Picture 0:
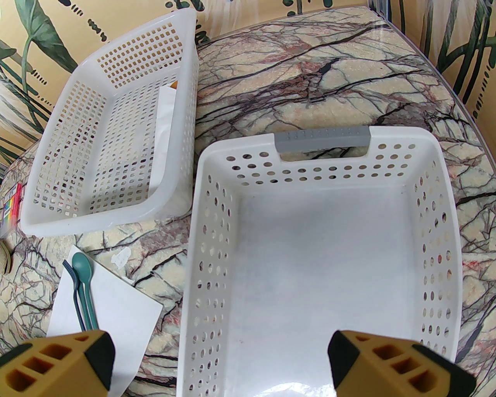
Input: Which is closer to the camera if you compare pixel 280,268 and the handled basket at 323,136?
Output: The handled basket at 323,136
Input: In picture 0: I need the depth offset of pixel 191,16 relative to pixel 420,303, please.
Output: 126 mm
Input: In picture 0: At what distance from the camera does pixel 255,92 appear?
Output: 336 mm
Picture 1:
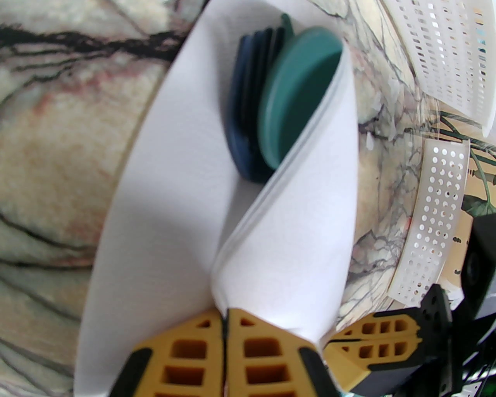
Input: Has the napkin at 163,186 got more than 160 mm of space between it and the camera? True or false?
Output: False
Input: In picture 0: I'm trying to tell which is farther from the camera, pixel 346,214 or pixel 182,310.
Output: Pixel 346,214
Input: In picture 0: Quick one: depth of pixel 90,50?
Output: 413 mm
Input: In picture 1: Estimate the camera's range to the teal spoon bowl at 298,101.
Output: 75 mm
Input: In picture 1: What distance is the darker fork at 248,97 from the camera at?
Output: 73 mm
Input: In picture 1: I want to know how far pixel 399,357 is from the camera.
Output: 95 mm
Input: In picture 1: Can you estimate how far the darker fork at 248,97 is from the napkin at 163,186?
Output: 35 mm
